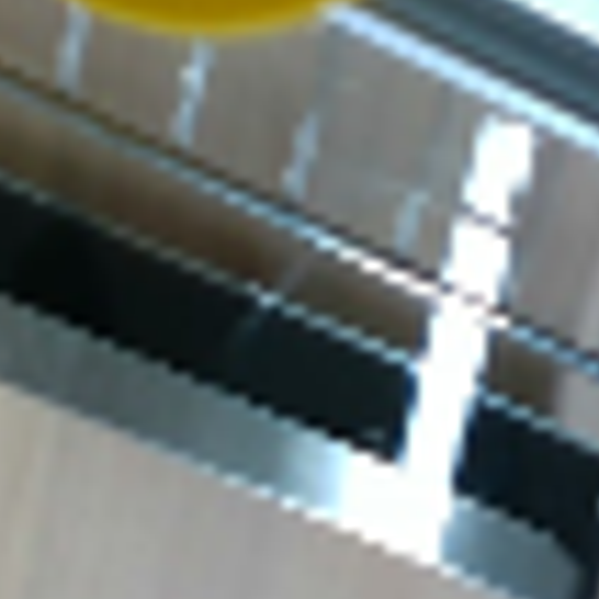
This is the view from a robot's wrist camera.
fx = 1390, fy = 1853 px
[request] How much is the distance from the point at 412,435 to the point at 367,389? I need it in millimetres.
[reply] Close to 12 mm.
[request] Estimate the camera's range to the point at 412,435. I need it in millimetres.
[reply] It's roughly 290 mm from the lens.
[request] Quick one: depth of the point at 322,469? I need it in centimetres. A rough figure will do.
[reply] Maybe 29 cm.
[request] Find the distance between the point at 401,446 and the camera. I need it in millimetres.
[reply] 290 mm or so.
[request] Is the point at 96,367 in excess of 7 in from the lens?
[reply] Yes
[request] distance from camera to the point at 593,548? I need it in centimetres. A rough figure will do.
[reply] 30 cm, roughly.
